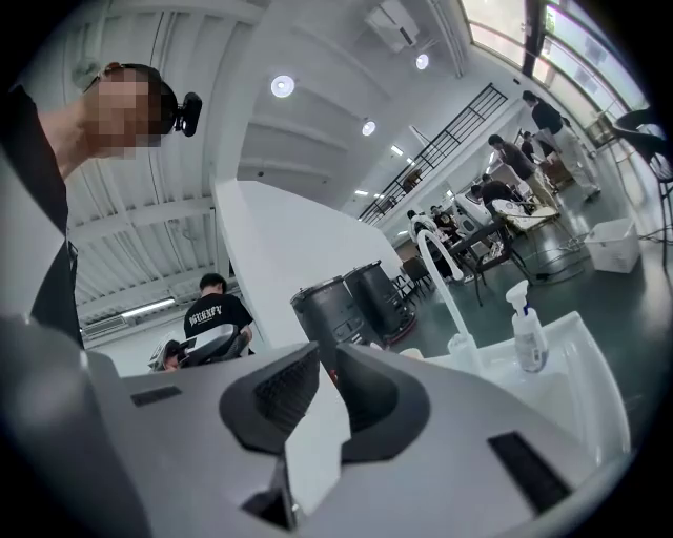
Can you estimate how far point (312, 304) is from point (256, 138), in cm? I get 553.7 cm.
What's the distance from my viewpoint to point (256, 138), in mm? Approximately 3919 mm.
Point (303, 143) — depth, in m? It's about 4.794 m away.
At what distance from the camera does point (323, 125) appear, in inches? Roughly 174.3 in.
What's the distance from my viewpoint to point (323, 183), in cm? Somewhere near 670.8 cm.
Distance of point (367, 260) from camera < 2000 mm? No
